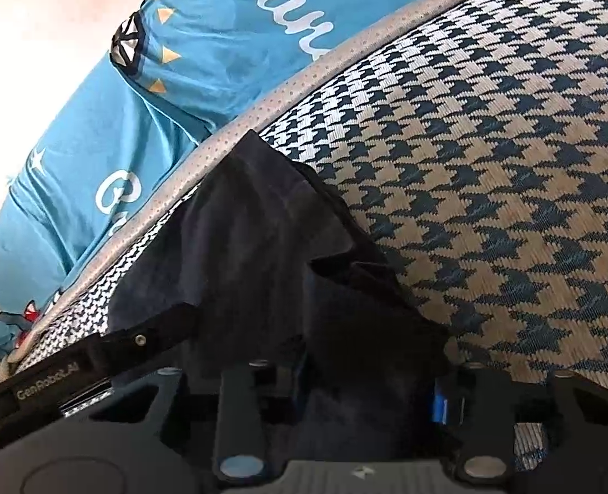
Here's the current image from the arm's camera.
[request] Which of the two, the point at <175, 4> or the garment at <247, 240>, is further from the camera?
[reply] the point at <175, 4>
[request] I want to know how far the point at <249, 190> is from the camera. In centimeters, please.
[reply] about 21.3 cm
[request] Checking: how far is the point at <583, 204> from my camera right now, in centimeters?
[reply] about 14.0 cm
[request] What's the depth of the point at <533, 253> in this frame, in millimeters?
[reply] about 146 mm
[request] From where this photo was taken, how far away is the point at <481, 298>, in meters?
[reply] about 0.152 m
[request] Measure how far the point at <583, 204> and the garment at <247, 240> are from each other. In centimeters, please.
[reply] about 15.1 cm
